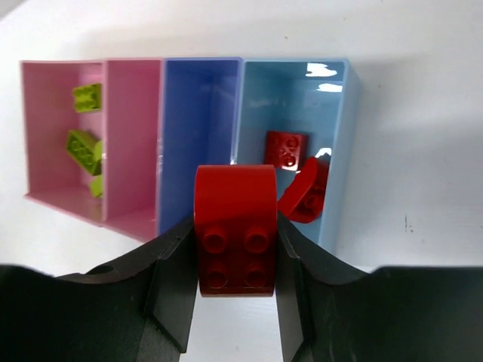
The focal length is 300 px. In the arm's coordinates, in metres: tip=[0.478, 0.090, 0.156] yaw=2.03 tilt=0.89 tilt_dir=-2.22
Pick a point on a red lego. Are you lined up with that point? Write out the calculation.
Red lego: at (235, 196)
Where the gripper would land if lowered vertically: (302, 191)
Error right in the picture ≈ 0.018 m, after correcting for the viewing angle (in raw pixels, the point is left of the landing spot)
Error up in the picture ≈ 0.016 m
Picture right, in the arm's axes = (cos(yaw), sin(yaw)) = (cos(2.03), sin(2.03)) = (-0.443, 0.896)
Picture up, in the arm's axes = (-sin(yaw), cos(yaw)) = (-0.896, -0.443)
Move = error right × picture right + error up × picture up = 0.018 × (-0.443, 0.896) + 0.016 × (-0.896, -0.443) = (-0.022, 0.009) m
Goal = tip + move = (0.478, 0.090) + (-0.022, 0.009) = (0.456, 0.099) m
Length of the move = √((-0.022)² + 0.009²) = 0.024 m
Lined up (within 0.02 m)? 0.024 ≥ 0.02, so no
